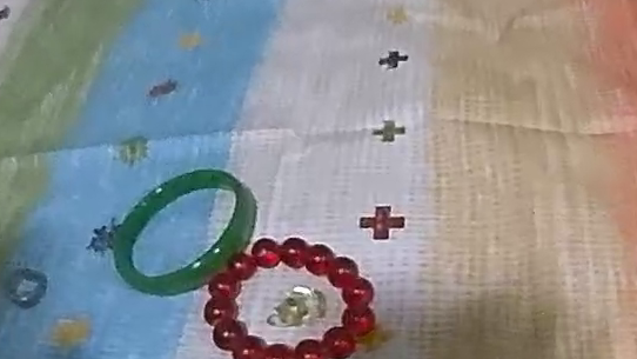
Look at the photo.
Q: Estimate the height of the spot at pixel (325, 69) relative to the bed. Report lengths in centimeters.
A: It's 0.0 centimetres up.
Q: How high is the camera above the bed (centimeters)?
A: The camera is at 24.7 centimetres.
